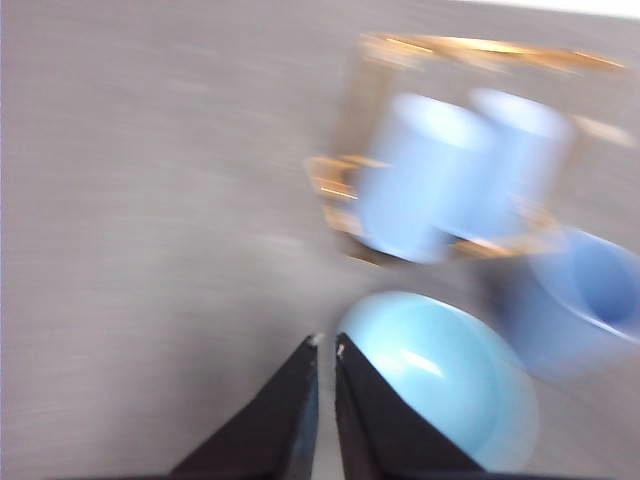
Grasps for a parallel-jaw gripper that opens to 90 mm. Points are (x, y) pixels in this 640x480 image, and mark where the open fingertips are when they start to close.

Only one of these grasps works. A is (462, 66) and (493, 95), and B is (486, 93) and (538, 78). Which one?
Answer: A

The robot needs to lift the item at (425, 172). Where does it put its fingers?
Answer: [[500, 70], [513, 99]]

